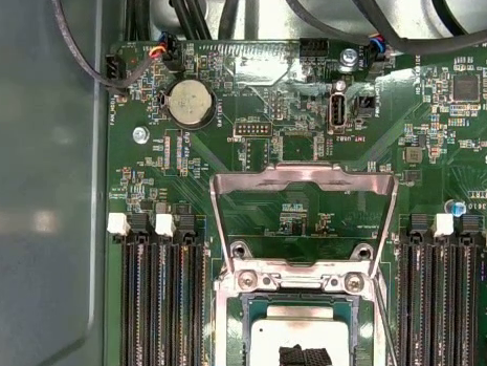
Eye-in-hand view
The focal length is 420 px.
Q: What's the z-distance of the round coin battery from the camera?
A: Looks like 18.4 cm.
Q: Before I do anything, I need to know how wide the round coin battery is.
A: Somewhere near 2.1 cm.
